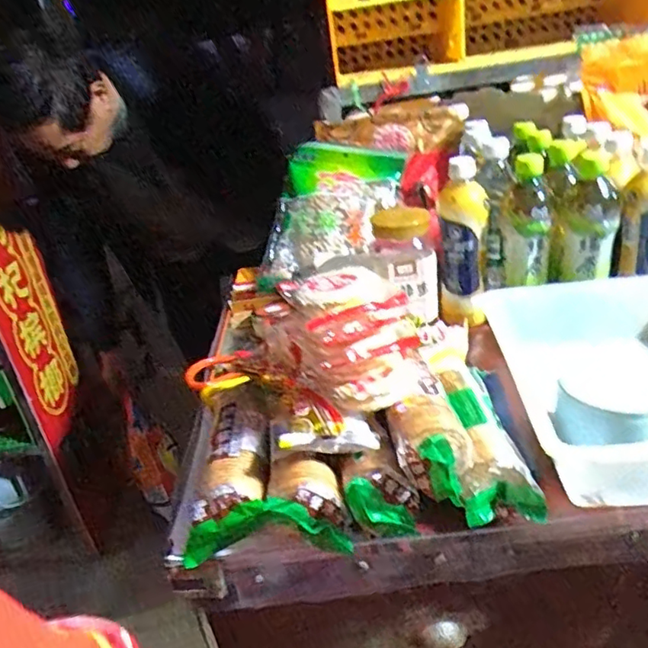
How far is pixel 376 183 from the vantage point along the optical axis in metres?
0.933

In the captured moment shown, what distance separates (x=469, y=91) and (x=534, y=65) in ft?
0.531

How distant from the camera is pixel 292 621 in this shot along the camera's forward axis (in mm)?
544

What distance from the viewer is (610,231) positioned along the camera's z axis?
713 millimetres

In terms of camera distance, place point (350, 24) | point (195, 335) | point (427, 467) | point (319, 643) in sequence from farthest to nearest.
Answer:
1. point (195, 335)
2. point (350, 24)
3. point (319, 643)
4. point (427, 467)

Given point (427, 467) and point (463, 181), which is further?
point (463, 181)

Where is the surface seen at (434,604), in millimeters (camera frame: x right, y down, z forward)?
(102, 259, 543)

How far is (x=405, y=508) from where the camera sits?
1.597 ft

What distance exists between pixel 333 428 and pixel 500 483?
5.65 inches

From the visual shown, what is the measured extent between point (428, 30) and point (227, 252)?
1.853 ft

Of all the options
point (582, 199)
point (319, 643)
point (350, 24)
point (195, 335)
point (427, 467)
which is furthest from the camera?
point (195, 335)

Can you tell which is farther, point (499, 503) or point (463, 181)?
point (463, 181)

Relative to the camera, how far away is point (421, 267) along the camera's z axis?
2.476 feet

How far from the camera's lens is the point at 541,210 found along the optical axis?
72.1cm

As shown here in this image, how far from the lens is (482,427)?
0.520 m

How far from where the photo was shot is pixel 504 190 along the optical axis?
0.780m

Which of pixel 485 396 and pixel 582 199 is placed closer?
pixel 485 396

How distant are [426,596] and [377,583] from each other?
63 mm

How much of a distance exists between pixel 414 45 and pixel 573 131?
38.8 centimetres

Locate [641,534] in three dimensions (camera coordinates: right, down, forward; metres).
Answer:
(0.264, 0.175, 0.491)

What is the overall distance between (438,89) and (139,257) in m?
0.598

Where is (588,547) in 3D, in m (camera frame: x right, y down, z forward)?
(0.224, 0.189, 0.498)

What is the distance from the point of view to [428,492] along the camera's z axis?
482mm
